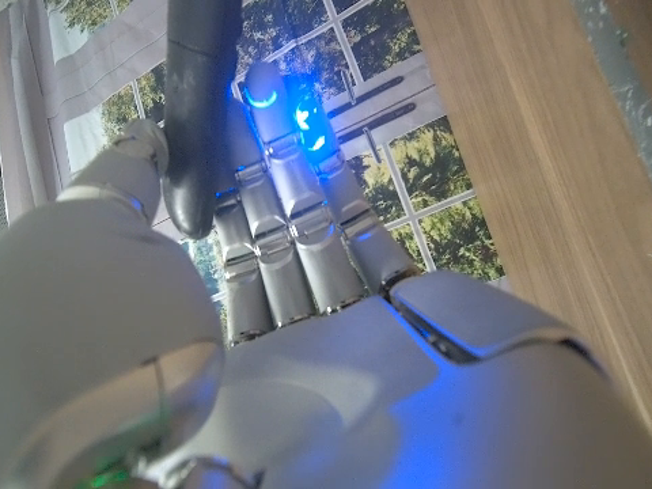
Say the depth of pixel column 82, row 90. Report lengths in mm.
593 mm.
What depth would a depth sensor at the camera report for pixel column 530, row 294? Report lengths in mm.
397 mm.
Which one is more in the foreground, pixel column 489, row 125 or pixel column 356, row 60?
Pixel column 489, row 125.
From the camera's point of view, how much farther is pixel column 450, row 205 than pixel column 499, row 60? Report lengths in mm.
155 mm.
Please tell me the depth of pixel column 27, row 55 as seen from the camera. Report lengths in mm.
623 mm.
